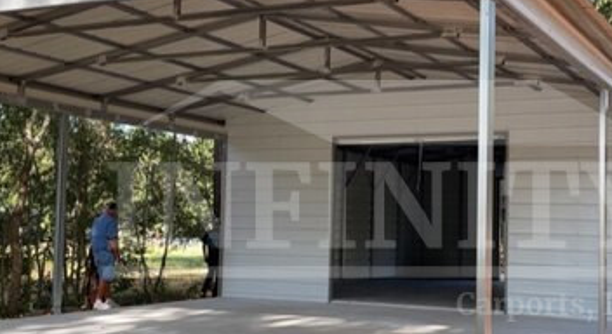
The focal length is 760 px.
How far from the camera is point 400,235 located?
16.3 metres

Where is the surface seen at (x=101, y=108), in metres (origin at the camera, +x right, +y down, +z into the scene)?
(-2.44, -0.69, 9.50)

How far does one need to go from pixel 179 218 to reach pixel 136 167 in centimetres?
109

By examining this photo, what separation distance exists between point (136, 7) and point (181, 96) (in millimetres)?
3535

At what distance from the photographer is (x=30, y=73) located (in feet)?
27.2

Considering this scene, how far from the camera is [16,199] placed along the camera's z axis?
10164 mm

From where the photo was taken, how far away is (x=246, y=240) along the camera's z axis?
35.9 ft

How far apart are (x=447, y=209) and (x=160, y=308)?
30.5ft

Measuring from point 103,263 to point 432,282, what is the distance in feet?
24.9

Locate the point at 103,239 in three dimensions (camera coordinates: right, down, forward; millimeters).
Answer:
(-2338, 849, 9099)

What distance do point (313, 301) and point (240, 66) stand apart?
3.51m

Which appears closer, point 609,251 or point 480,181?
point 480,181

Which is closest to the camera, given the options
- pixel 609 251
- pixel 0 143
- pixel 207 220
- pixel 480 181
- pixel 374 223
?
pixel 480 181

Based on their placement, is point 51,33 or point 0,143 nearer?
point 51,33

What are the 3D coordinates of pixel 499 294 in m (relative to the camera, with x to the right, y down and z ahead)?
(2.83, 1.86, 10.80)

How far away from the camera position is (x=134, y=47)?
7365 mm

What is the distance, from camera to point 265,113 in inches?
429

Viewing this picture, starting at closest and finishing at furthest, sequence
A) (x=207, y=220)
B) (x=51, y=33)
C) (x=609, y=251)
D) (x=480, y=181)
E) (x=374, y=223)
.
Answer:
(x=480, y=181), (x=51, y=33), (x=609, y=251), (x=207, y=220), (x=374, y=223)

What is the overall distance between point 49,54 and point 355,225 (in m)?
7.31

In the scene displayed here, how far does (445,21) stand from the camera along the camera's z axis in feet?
19.6

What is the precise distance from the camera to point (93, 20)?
21.4 feet

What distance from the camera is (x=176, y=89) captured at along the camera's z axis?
927 centimetres

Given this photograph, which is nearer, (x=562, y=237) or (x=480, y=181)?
(x=480, y=181)
